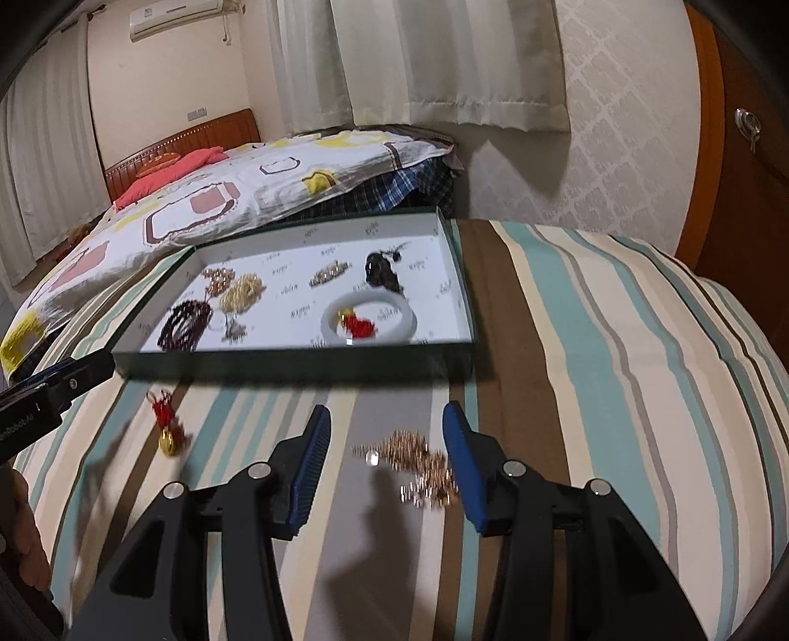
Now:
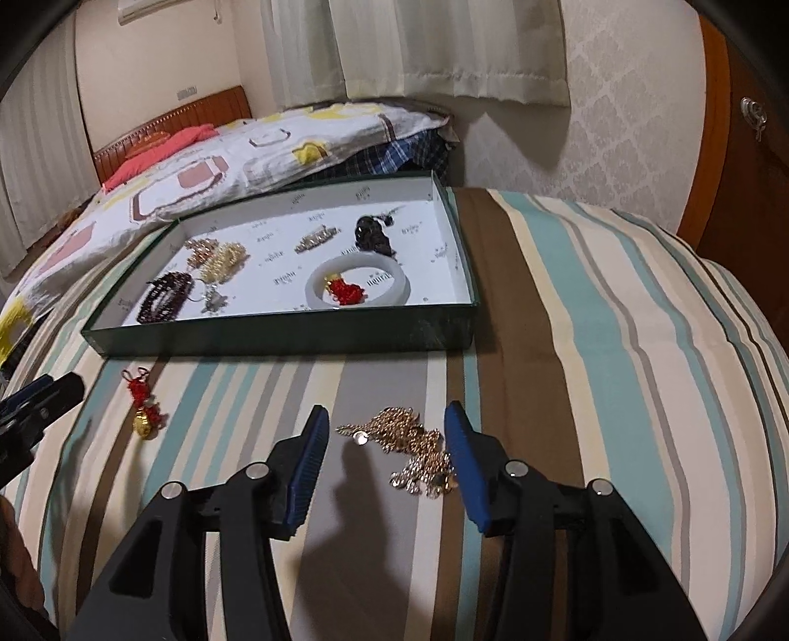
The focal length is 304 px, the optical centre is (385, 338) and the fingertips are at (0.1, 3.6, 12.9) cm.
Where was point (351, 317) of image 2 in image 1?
[364, 352]
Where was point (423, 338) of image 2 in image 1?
[428, 368]
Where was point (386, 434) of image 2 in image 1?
[395, 454]
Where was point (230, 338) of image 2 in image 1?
[250, 366]
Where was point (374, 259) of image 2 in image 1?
[383, 294]
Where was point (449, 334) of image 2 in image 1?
[452, 364]
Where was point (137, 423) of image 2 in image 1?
[161, 442]
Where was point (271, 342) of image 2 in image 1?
[289, 371]
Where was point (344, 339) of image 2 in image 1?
[356, 368]
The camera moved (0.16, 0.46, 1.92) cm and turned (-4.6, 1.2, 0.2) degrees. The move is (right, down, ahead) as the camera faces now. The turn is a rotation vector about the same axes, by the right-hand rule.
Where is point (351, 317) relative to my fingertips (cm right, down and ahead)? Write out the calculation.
In image 1: (364, 352)
Lens distortion: small
With the camera's turn undone = (364, 352) rotated by (4.6, -1.2, -0.2) degrees = (358, 328)
Disparity in y = 328 - 317 = 11 px
Pixels from centre = 328 - 338 = -10 px
Depth = (focal length * move down - pixels from centre * move ahead) / disparity = (304 * 0.46 - (-10) * 1.92) / 11 = (139.84 - (-19.2)) / 11 = 159.04 / 11 = 14.5 cm
Right of the camera = (x - centre x) * depth / focal length = (351 - 385) * 14.5 / 304 = -1.6 cm
Down from the camera = (y - centre y) * depth / focal length = (317 - 338) * 14.5 / 304 = -1.0 cm
Offset = (right, down, depth) - fingertips = (-1.6, -1.0, 14.5) - (0.1, 3.6, 12.9) = (-1.7, -4.6, 1.6) cm
Would closing now pinch that exact spot? no
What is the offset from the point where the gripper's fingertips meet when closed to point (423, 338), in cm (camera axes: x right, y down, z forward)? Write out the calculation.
In image 1: (428, 368)
Lens distortion: small
With the camera's turn undone = (428, 368) rotated by (4.6, -1.2, -0.2) degrees = (421, 343)
Disparity in y = 343 - 338 = 5 px, too small to triangulate
Estimated depth ≈ 15.8 cm
Right of the camera = (x - centre x) * depth / focal length = (423 - 385) * 15.8 / 304 = 2.0 cm
Down from the camera = (y - centre y) * depth / focal length = (338 - 338) * 15.8 / 304 = 0.0 cm
Offset = (right, down, depth) - fingertips = (2.0, 0.0, 15.8) - (0.1, 3.6, 12.9) = (1.9, -3.6, 2.9) cm
Would closing now pinch that exact spot? no
